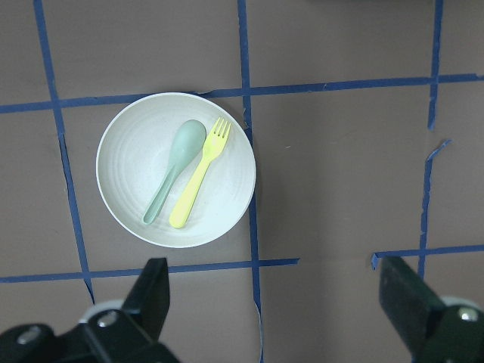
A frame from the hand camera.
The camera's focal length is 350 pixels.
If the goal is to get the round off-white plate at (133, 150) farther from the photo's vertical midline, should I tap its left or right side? Right
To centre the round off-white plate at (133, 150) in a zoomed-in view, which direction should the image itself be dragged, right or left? Right
